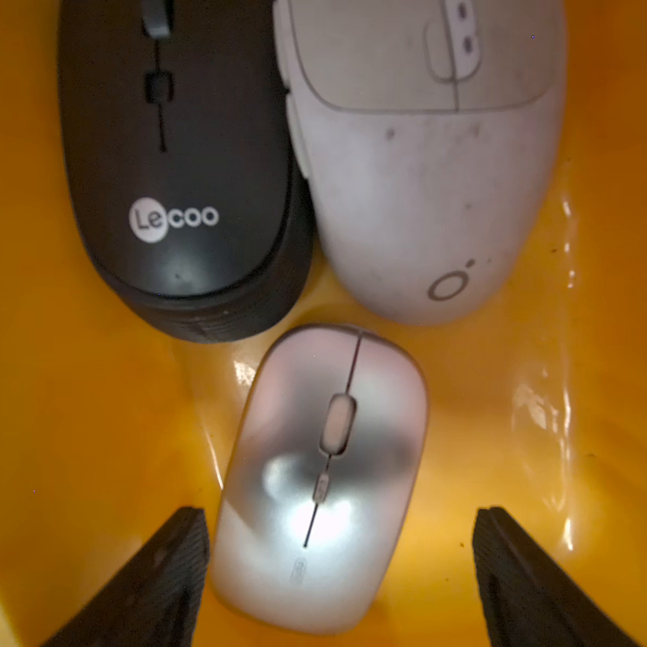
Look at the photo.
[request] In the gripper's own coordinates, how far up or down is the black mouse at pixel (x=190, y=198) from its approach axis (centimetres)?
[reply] 7.4cm up.
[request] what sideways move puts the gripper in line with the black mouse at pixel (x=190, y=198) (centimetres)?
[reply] 3.9cm left.
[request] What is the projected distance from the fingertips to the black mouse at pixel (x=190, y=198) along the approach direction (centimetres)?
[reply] 2.8cm.
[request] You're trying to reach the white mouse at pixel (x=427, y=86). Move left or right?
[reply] Right.
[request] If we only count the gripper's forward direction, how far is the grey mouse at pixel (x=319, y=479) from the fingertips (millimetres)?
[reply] 20mm.
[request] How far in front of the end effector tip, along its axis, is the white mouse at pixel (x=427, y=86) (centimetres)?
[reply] 2.1cm.
